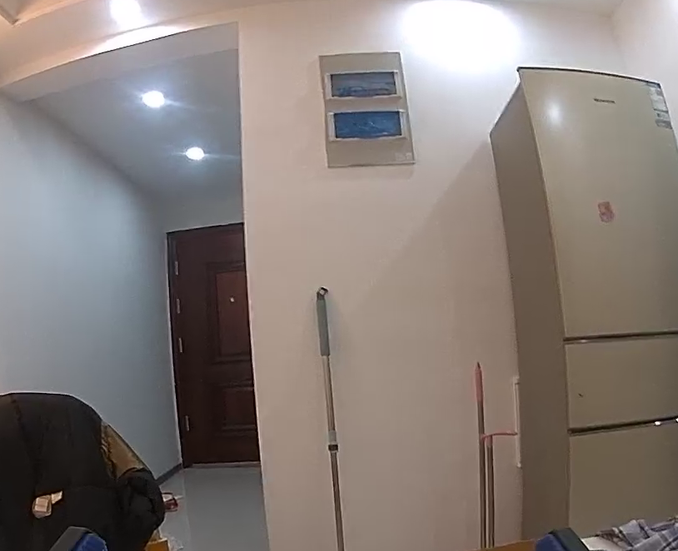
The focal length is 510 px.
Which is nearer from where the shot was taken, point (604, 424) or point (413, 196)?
point (604, 424)

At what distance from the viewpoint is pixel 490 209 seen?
185.8 cm

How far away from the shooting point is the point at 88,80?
7.418 feet

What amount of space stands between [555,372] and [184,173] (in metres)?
3.435

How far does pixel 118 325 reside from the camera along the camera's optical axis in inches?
135.34

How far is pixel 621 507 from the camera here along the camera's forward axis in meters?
1.210

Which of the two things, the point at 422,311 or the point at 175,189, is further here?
the point at 175,189

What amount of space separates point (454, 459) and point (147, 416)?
2.837 meters

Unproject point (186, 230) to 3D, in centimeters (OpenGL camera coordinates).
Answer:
(-141.1, 45.8, -464.4)

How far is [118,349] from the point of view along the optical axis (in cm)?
337.1

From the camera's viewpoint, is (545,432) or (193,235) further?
(193,235)

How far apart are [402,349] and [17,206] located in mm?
2056

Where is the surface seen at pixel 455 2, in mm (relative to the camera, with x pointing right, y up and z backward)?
(511, 1248, -2020)

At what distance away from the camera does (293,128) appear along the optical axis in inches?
76.30

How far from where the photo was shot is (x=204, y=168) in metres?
3.975

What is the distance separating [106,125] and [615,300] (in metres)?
2.960

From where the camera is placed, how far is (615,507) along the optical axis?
47.70 inches

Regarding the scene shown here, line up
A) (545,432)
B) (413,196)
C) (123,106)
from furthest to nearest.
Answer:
(123,106), (413,196), (545,432)

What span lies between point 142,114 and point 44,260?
41.89 inches

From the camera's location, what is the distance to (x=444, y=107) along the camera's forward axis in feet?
6.339

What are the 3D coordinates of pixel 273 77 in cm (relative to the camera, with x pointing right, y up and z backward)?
(-25.5, 82.0, -198.0)

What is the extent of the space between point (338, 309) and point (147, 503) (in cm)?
92.1

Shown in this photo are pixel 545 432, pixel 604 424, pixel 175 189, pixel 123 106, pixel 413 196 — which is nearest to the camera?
pixel 604 424
